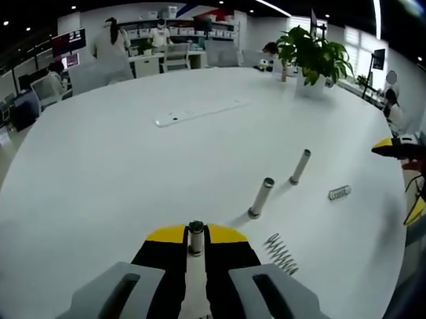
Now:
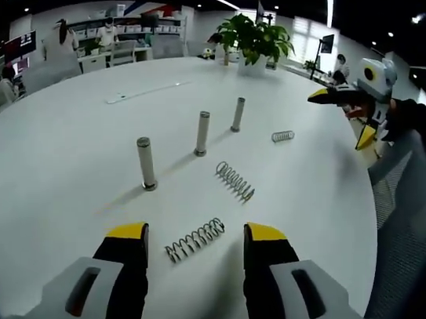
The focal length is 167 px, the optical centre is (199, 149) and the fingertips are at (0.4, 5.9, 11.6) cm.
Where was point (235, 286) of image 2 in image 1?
out of view
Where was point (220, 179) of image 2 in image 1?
[269, 250]
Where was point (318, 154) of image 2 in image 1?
[366, 213]
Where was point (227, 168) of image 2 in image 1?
[278, 241]
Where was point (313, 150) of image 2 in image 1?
[362, 208]
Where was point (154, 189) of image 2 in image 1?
[200, 255]
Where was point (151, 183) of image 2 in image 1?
[197, 250]
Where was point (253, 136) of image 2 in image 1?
[311, 192]
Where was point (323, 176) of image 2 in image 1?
[365, 245]
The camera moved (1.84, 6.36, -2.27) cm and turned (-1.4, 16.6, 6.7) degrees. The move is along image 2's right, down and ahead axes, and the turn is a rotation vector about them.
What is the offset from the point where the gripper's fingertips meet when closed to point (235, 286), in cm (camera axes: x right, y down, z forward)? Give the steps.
In image 1: out of view, so can't triangulate
Depth by eye ≈ 9.3 cm
Right of the camera ≈ 2.7 cm
Down from the camera ≈ 10.5 cm
Offset = (right, down, depth) − fingertips = (2.7, 10.5, 9.3) − (0.4, 5.9, 11.6) = (2.3, 4.6, -2.3) cm
Is that point where the fingertips would close? no
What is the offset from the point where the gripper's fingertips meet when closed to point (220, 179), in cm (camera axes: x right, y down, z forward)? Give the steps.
In image 1: (269, 250)
Lens distortion: too large to triangulate
Depth by eye ≈ 18.5 cm
Right of the camera ≈ 2.3 cm
Down from the camera ≈ 3.5 cm
Offset = (right, down, depth) − fingertips = (2.3, 3.5, 18.5) − (0.4, 5.9, 11.6) = (1.9, -2.4, 6.9) cm
Is that point where the fingertips would close? no
